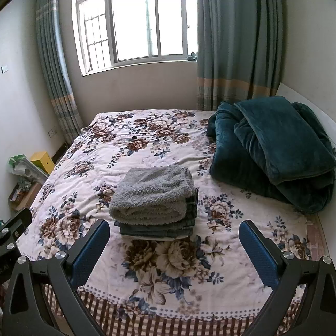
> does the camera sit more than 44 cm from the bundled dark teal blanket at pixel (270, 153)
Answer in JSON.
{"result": true}
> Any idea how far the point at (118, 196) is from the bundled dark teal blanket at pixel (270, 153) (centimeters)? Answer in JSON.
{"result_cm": 72.2}
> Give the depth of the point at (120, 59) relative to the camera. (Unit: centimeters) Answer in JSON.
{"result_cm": 150.1}
